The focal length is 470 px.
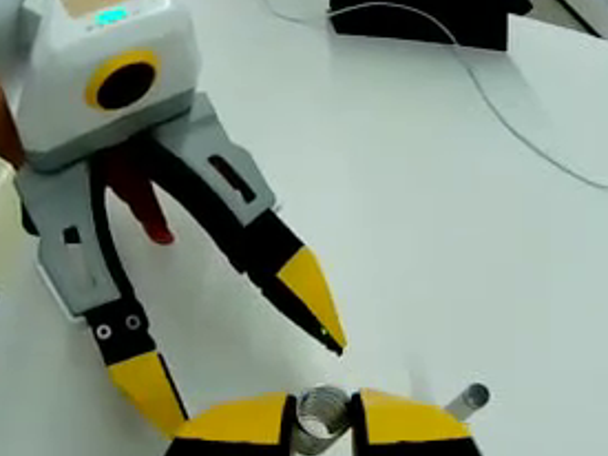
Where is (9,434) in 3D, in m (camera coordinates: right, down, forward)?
(-0.151, 0.111, 0.189)

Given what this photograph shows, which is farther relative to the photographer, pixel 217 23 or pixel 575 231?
pixel 217 23

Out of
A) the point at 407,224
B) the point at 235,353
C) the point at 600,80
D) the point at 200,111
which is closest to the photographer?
the point at 200,111

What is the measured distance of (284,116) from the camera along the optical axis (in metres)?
0.38

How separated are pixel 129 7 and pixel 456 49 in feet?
1.54

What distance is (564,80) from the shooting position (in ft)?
1.64

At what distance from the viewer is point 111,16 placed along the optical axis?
12.7 cm

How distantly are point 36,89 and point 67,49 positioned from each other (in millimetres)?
17

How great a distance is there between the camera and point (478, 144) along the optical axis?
0.39 metres

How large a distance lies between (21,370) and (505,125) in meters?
0.44

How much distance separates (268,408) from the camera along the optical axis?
0.10 meters

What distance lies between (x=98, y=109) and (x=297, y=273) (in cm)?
10.3

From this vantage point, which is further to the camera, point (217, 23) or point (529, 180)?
point (217, 23)

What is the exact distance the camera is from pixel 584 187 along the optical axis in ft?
1.22

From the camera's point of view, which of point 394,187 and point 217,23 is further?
point 217,23

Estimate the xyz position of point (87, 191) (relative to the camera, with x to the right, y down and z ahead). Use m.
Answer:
(-0.086, -0.013, 0.171)

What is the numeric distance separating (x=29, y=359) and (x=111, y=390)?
0.171 feet

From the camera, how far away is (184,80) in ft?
0.56

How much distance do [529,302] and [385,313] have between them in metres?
0.10

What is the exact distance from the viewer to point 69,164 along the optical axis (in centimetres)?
17.0

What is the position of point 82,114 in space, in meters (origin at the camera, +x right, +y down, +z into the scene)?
(-0.077, -0.037, 0.145)

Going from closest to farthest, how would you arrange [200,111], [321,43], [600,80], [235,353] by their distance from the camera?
[200,111]
[235,353]
[321,43]
[600,80]

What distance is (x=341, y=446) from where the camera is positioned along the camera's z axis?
0.22 m
